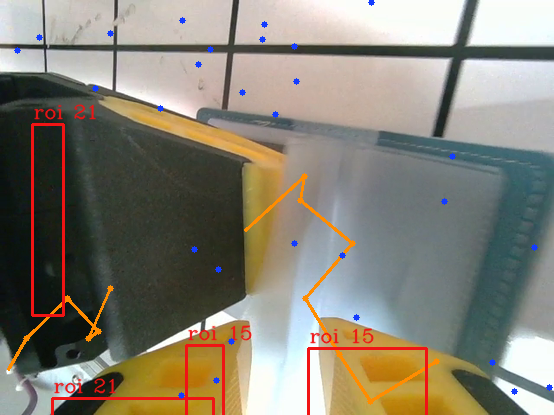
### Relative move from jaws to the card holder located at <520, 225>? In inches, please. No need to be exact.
right 3 in, up 1 in, forward 1 in

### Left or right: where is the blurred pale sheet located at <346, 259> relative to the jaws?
right

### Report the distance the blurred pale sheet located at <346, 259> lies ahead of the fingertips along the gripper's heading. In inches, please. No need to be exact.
2 in

